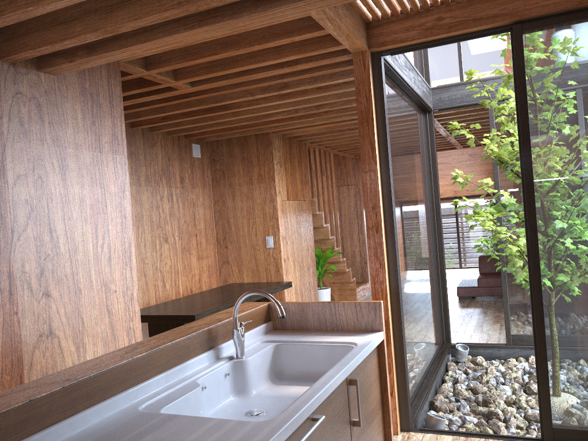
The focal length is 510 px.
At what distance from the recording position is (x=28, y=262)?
2222 millimetres

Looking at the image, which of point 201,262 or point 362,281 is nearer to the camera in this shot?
point 201,262

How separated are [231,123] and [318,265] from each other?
260 cm

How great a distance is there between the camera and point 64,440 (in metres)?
1.32

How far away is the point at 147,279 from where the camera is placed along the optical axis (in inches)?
188

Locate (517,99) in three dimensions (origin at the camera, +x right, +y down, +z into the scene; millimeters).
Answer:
(1170, -678, 2774)

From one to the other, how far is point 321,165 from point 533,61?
247 inches

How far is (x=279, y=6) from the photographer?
186 cm

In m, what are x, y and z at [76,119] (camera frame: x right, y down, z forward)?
(-1.12, -0.52, 2.53)

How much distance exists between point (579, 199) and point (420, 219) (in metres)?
1.68

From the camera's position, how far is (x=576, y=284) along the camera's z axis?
8.75ft

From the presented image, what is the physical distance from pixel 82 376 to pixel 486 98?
4.34 metres

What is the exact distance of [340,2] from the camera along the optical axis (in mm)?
1848

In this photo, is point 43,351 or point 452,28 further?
point 452,28

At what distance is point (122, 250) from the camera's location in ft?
9.02

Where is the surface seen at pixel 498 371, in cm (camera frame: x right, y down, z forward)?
(170, 128, 441)

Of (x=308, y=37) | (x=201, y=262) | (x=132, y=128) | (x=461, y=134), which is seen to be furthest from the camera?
(x=461, y=134)

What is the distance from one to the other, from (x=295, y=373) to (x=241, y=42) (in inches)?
70.8

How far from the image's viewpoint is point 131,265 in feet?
9.21

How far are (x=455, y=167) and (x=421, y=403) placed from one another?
734cm

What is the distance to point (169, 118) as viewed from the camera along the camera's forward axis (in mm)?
4544

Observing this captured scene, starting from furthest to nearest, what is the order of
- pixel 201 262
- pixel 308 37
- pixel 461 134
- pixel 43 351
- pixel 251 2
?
1. pixel 461 134
2. pixel 201 262
3. pixel 308 37
4. pixel 43 351
5. pixel 251 2

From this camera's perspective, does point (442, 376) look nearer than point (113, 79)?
No
